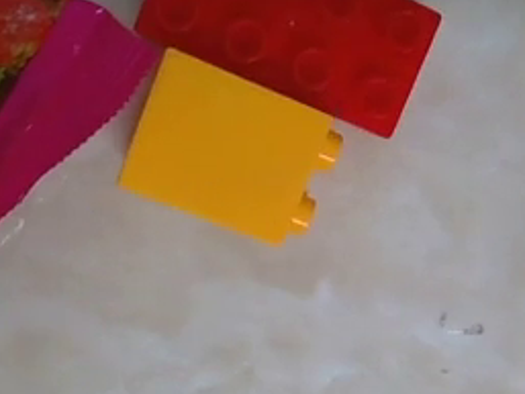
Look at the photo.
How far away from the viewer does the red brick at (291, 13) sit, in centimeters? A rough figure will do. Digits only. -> 18
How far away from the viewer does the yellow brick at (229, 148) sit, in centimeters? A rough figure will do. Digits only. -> 17
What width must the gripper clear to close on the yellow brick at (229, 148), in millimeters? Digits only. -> 39
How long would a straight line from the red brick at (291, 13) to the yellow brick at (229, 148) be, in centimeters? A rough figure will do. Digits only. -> 3
